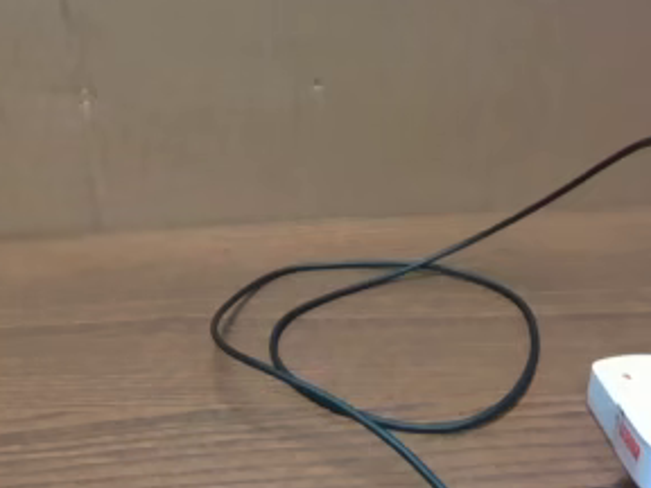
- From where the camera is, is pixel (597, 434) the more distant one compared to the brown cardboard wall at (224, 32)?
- No
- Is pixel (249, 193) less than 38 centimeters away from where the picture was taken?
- No
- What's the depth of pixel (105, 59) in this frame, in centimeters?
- 57.6 centimeters
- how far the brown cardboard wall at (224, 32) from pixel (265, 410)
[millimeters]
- 312 millimeters
